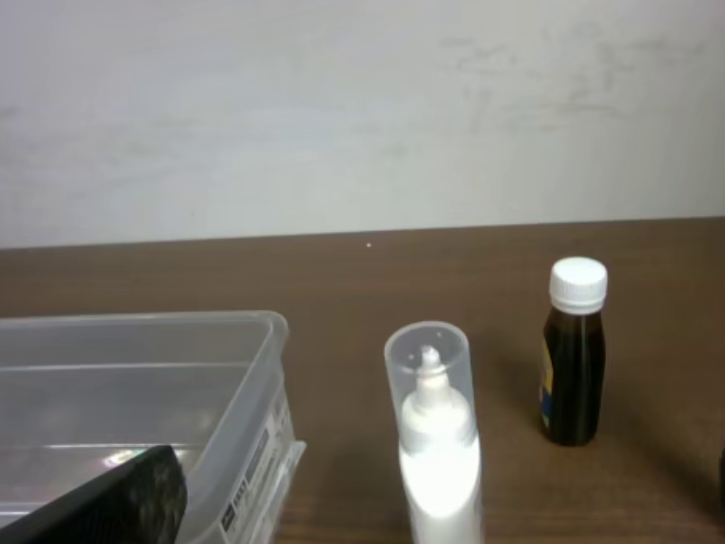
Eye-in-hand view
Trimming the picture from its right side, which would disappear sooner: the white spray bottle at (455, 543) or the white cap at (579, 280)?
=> the white cap
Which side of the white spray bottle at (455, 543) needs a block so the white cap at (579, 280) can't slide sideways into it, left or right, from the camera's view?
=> right
